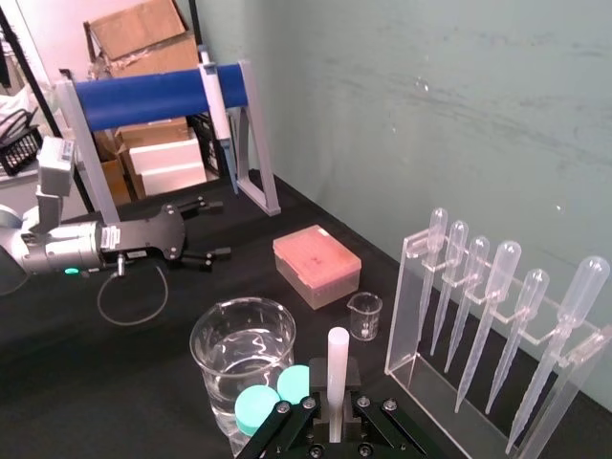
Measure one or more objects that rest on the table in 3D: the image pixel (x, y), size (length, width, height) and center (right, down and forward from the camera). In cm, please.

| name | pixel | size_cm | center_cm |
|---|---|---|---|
| small glass beaker | [365, 308] | [4.0, 3.8, 4.7] | [7.4, 11.2, 47.8] |

